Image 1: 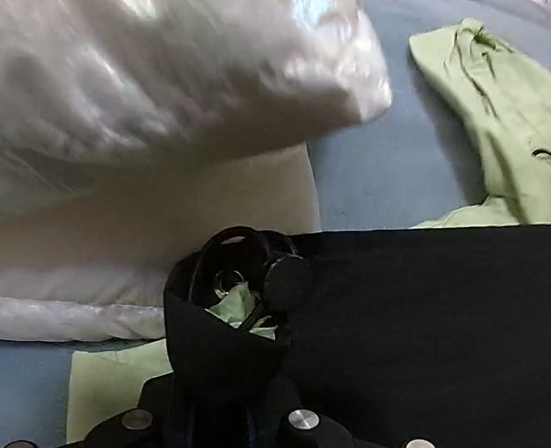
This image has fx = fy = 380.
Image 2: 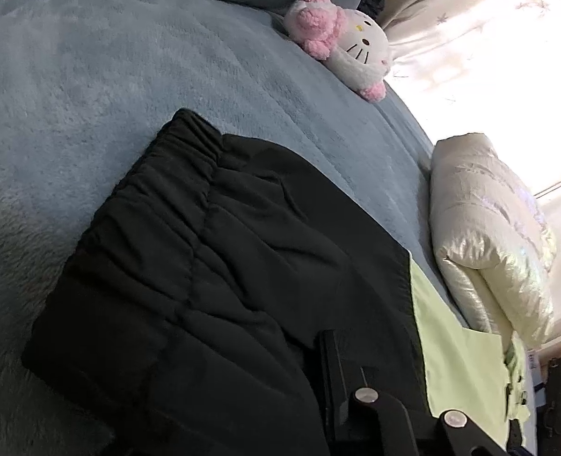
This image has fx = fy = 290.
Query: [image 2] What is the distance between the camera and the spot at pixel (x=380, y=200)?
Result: 23.7 centimetres
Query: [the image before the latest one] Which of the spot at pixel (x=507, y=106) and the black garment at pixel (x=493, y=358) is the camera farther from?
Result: The spot at pixel (x=507, y=106)
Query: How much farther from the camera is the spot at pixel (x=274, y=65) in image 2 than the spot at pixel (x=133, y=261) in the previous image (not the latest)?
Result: 11.0 centimetres
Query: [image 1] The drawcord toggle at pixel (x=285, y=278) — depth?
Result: 10.5 centimetres
